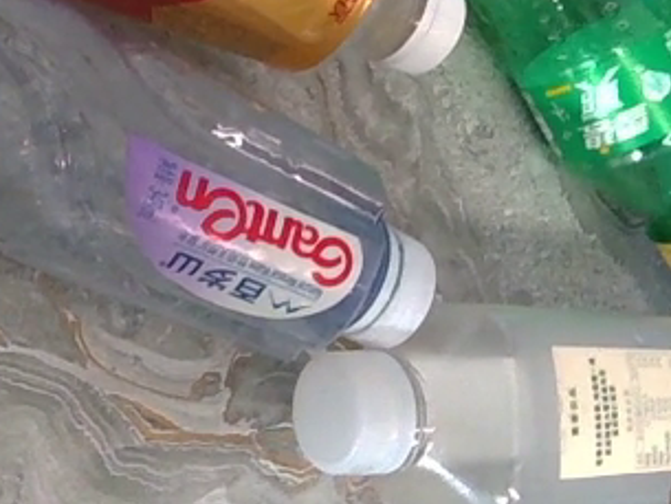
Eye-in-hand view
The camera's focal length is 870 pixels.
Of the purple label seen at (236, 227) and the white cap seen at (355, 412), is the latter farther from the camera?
yes
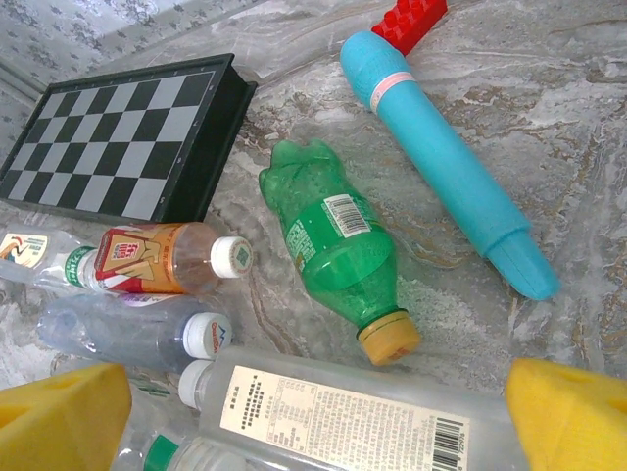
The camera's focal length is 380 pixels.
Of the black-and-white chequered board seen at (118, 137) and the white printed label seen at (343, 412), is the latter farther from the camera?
no
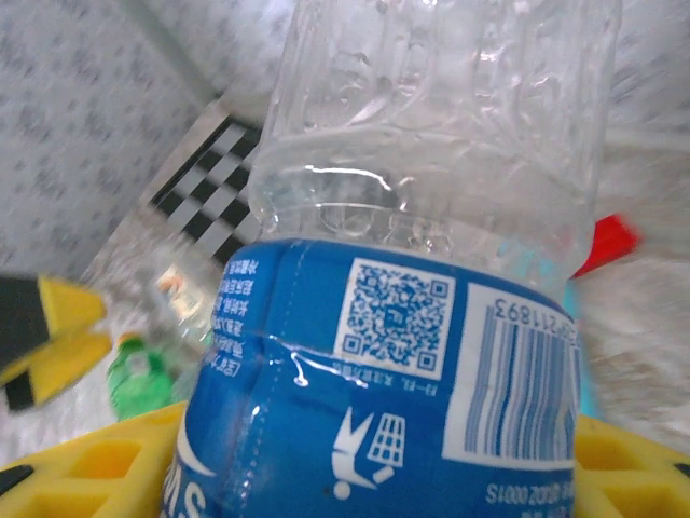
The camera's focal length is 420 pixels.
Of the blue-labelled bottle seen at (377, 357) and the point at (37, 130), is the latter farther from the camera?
yes
